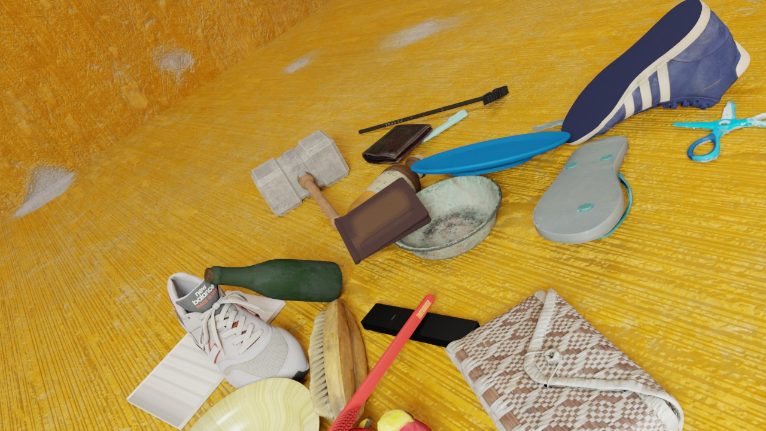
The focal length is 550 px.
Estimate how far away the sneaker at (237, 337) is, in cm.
68.4
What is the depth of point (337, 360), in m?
0.580
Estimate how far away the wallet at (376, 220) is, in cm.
73.7
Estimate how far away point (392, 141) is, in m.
0.993
